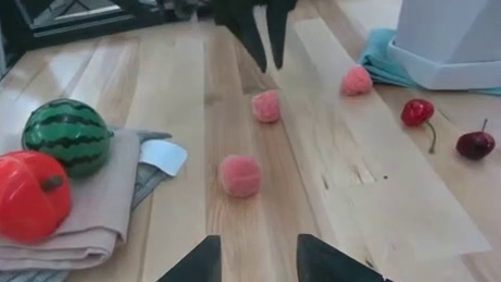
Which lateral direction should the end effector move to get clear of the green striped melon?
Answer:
Right
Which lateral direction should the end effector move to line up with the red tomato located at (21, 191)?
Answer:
Left
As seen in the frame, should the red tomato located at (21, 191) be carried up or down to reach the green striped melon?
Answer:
Up
